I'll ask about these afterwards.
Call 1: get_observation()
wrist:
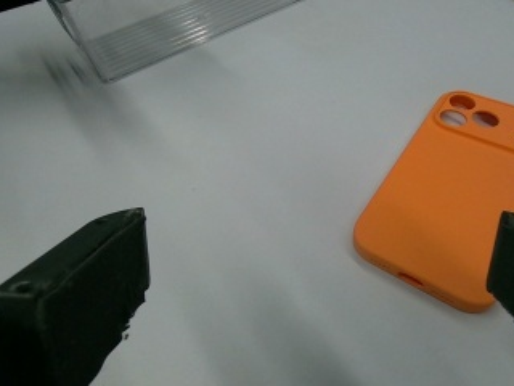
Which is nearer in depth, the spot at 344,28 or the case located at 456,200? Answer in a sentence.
For the spot at 344,28 versus the case located at 456,200, closer to the camera is the case located at 456,200.
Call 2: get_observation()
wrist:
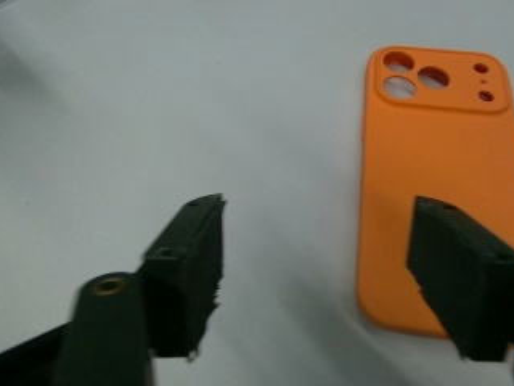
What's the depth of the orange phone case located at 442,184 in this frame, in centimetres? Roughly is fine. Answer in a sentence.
The orange phone case located at 442,184 has a depth from the camera of 15 cm.
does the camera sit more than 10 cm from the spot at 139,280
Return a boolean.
false
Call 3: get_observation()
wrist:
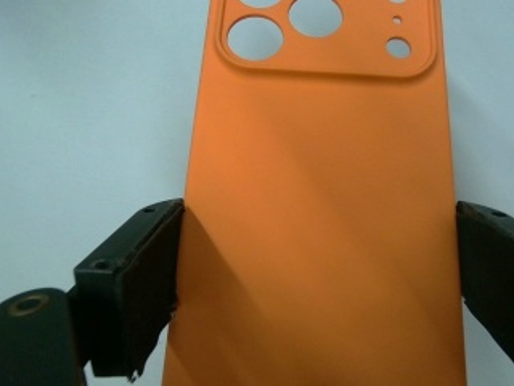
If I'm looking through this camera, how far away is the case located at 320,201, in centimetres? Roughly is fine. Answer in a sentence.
The case located at 320,201 lies at roughly 8 cm from the camera.
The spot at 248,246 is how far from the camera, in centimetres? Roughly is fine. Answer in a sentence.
Looking through the camera, the spot at 248,246 is about 8 cm away.
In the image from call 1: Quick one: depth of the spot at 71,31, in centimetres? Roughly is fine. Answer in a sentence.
The estimated depth of the spot at 71,31 from the camera is 31 cm.
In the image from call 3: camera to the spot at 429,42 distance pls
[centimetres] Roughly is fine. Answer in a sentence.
The distance from the camera to the spot at 429,42 is 9 cm.
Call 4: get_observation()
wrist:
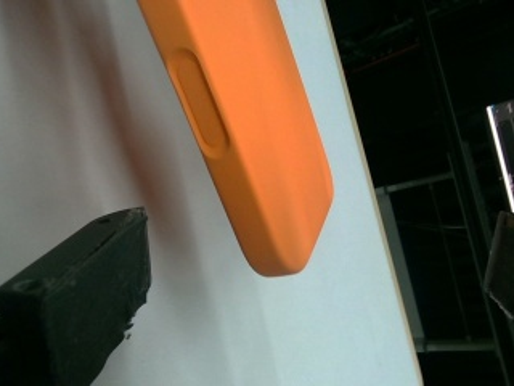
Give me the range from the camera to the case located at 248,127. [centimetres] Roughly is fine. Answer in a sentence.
Along the camera's viewing axis, the case located at 248,127 is 9 cm out.
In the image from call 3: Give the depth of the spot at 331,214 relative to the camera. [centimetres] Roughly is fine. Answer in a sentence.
The spot at 331,214 has a depth from the camera of 8 cm.
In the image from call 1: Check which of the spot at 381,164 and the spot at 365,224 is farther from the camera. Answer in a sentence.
Between the spot at 365,224 and the spot at 381,164, the one that lies farther from the camera is the spot at 381,164.
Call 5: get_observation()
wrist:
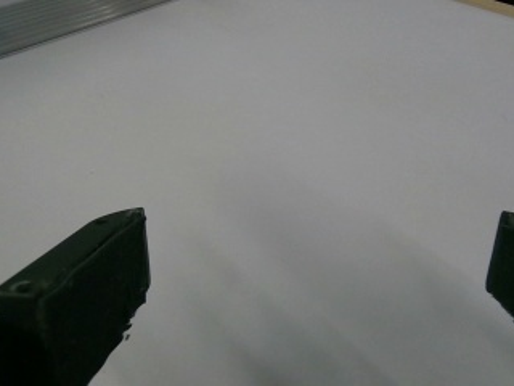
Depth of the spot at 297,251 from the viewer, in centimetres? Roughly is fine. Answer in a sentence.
The spot at 297,251 is at a depth of 16 cm.
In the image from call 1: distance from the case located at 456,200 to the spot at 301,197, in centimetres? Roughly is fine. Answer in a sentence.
From the case located at 456,200 to the spot at 301,197 it is 9 cm.
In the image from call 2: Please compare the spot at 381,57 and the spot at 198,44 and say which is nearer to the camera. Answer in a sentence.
Of the spot at 381,57 and the spot at 198,44, the camera is closer to the spot at 381,57.
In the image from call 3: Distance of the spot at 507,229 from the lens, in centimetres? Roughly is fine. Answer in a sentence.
The range from the camera to the spot at 507,229 is 7 cm.
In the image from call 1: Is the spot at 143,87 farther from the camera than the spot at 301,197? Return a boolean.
true
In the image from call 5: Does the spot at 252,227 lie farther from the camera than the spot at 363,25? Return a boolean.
false
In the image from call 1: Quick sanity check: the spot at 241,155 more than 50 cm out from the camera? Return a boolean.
false
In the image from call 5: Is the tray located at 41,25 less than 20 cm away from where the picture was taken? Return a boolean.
false
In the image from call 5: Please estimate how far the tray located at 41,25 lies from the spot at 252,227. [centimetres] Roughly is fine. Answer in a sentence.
The 3D distance between the tray located at 41,25 and the spot at 252,227 comes to 29 cm.
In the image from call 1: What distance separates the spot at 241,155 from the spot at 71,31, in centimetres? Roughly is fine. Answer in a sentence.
Between the spot at 241,155 and the spot at 71,31, the distance is 20 cm.
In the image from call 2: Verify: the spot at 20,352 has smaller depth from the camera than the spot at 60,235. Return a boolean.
true
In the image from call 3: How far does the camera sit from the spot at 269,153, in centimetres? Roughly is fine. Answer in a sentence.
The distance from the camera to the spot at 269,153 is 9 cm.
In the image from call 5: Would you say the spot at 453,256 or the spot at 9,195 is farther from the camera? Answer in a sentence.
Of the spot at 453,256 and the spot at 9,195, the more distant from the viewpoint is the spot at 9,195.
